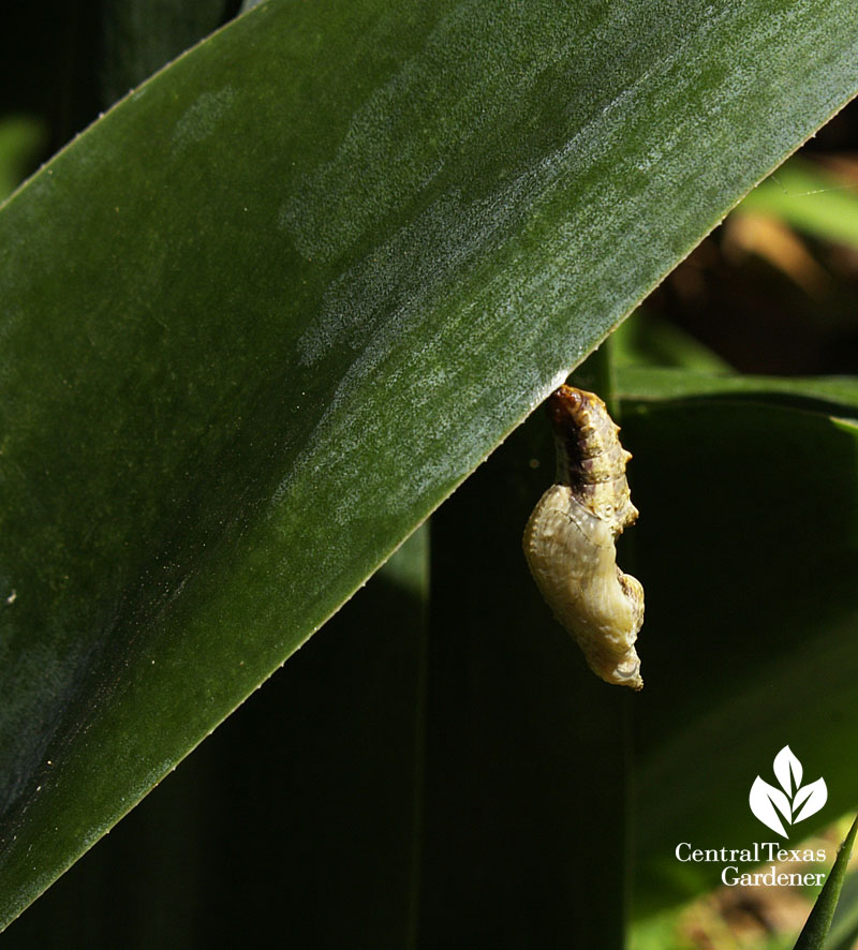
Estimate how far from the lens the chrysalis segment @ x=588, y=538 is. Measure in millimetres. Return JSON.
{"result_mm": 137}
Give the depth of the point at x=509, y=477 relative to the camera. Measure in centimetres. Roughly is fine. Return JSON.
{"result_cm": 16}
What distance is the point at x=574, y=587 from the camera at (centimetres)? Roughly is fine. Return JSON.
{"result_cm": 14}
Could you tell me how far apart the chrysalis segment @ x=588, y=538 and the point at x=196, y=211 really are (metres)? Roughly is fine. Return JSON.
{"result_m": 0.05}
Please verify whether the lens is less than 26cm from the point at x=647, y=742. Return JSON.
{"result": true}
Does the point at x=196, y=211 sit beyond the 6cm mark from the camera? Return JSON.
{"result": true}
